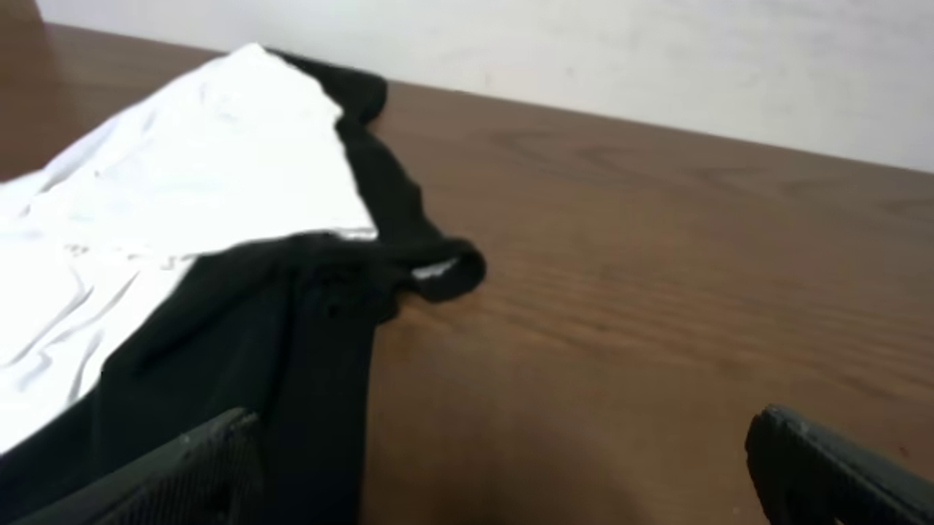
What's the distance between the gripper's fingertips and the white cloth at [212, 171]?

12.6 in

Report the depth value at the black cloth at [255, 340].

9.6 in

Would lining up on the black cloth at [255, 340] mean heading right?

no

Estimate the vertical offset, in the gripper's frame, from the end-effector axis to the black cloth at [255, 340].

2.8 in down

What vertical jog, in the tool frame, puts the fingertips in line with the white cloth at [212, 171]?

1.1 in down

